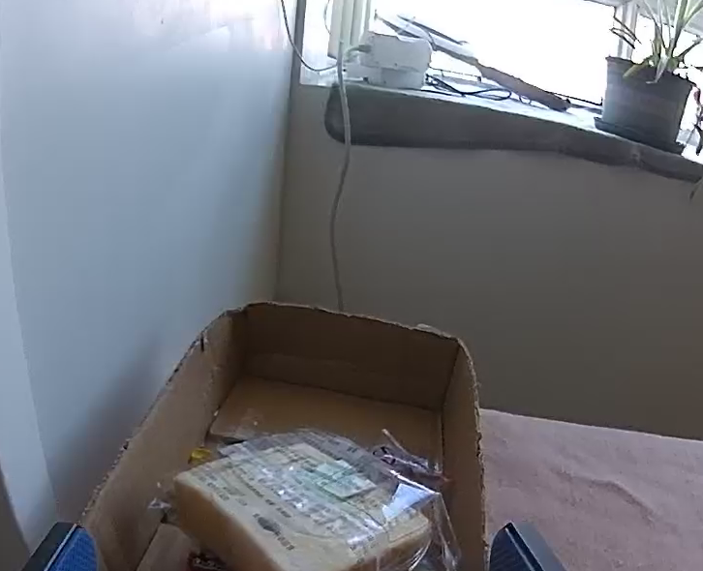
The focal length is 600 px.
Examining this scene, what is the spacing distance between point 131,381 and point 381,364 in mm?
171

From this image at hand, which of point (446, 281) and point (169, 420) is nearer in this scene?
point (169, 420)

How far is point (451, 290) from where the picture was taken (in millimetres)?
819

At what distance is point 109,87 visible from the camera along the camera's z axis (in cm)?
27.3

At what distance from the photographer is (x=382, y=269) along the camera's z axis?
0.818 meters

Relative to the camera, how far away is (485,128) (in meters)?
0.750

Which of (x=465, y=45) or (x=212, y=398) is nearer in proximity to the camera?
(x=212, y=398)

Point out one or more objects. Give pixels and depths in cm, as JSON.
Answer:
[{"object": "snack box", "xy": [441, 393], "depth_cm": 41.2}]

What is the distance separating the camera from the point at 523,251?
2.607ft

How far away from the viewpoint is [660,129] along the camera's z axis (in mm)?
752

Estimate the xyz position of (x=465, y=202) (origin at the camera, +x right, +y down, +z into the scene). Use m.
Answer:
(0.152, -0.112, 0.782)

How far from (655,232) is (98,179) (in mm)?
740

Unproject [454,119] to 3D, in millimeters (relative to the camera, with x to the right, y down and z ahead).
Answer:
(136, -218, 750)

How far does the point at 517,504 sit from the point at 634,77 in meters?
0.654

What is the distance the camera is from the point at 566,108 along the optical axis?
3.487ft

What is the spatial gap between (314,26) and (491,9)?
777 mm

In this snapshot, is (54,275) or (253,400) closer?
(54,275)

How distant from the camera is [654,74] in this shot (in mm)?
717
